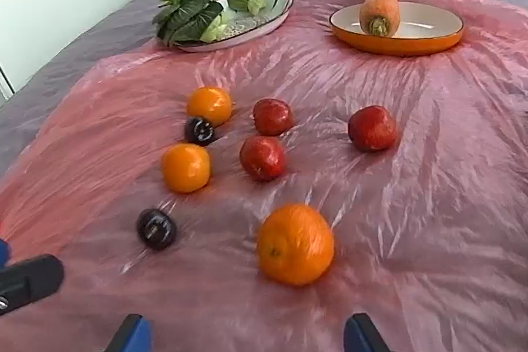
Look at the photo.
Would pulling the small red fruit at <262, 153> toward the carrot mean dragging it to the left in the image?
no
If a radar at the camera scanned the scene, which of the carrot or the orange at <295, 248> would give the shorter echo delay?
the orange
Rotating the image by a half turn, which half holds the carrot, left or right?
left
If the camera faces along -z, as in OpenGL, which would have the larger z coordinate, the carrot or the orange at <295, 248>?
the orange
